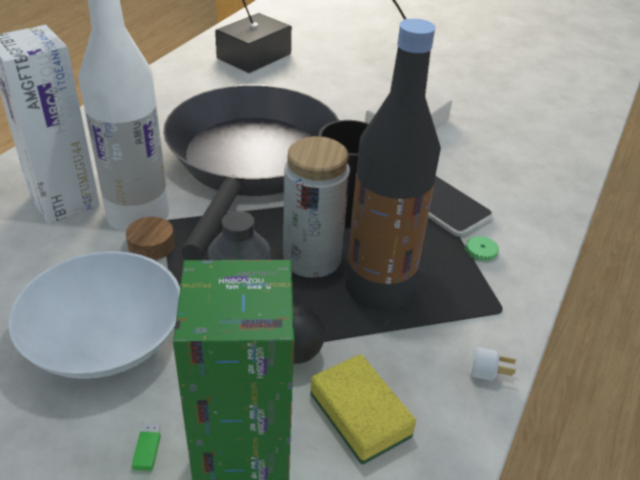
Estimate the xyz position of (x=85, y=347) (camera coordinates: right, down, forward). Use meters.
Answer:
(-0.232, 0.106, 0.672)

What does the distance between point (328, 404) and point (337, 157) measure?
24.0 cm

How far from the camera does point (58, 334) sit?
0.680 meters

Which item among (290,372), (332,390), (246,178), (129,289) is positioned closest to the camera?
(290,372)

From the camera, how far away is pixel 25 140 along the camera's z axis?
2.426ft

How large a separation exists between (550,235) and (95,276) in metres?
0.540

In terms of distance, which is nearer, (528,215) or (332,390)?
(332,390)

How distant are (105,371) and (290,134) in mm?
490

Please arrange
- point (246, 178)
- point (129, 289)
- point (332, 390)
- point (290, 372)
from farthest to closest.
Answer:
point (246, 178), point (129, 289), point (332, 390), point (290, 372)

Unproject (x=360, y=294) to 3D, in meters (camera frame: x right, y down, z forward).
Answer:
(0.043, 0.058, 0.728)

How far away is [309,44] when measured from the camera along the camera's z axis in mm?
1227

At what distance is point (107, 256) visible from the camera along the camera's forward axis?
717 mm

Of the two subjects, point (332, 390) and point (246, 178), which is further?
point (246, 178)

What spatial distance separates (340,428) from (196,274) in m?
0.231

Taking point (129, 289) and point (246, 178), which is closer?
point (129, 289)

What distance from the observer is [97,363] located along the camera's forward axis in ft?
2.156

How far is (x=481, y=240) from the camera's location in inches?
32.15

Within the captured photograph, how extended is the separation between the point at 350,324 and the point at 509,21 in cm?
89.0

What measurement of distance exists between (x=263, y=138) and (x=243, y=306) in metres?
0.571

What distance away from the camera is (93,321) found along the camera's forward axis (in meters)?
0.698

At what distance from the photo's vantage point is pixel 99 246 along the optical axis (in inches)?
31.14

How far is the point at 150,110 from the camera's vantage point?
732mm

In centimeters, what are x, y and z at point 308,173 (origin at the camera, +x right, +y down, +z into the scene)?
(-1.2, -6.5, 67.0)
